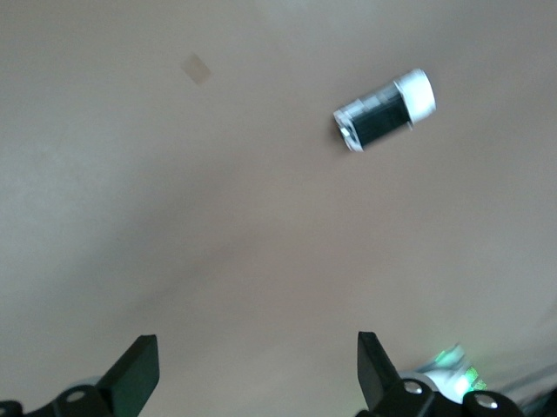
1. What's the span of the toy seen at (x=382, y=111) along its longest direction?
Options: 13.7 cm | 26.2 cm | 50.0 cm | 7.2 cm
13.7 cm
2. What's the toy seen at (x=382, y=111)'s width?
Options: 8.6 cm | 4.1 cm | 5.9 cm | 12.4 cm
5.9 cm
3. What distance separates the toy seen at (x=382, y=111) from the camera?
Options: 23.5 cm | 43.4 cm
43.4 cm
